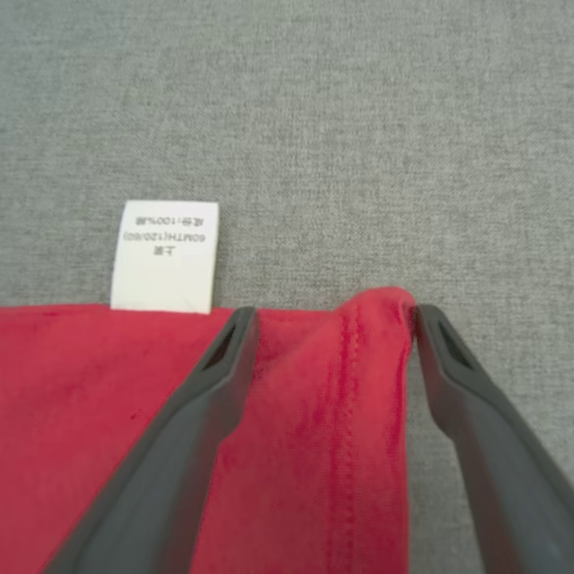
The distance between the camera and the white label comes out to 4.3 inches.
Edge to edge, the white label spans 1.1 inches.
